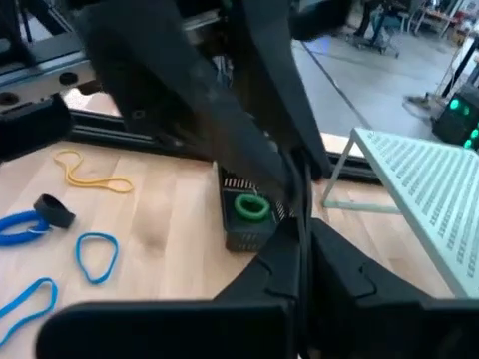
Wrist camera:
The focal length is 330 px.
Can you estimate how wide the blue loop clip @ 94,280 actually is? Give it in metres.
Around 0.049 metres.
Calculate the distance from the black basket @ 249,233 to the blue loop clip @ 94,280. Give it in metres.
Around 0.179 metres.
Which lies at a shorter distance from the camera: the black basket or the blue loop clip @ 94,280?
The blue loop clip.
